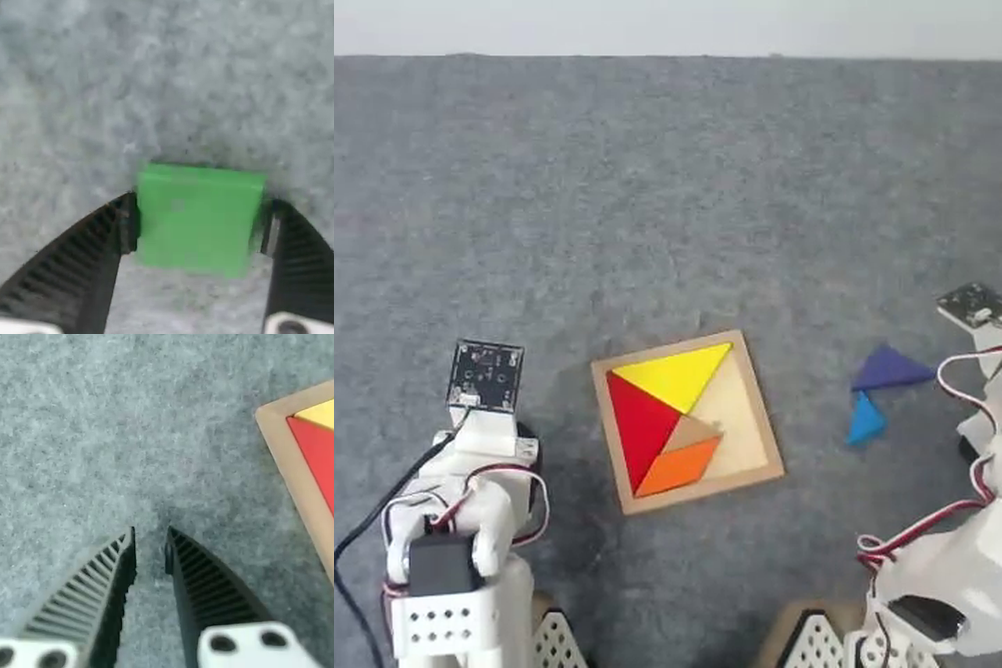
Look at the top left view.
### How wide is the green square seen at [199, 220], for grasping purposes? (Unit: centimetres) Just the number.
4.0

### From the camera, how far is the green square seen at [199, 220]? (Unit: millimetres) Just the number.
125

